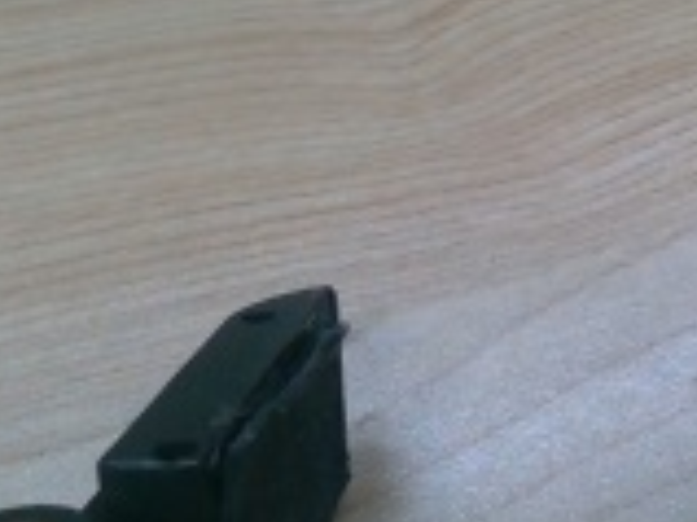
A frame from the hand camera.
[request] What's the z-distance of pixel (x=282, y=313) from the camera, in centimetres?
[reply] Around 9.1 cm.
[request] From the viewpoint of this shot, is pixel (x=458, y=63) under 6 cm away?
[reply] No.
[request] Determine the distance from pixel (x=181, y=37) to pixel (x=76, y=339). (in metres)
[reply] Around 0.051 m.
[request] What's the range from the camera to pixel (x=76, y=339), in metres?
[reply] Around 0.124 m.
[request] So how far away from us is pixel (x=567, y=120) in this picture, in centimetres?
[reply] Around 13.1 cm.
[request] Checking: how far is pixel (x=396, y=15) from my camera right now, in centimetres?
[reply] Around 14.7 cm.
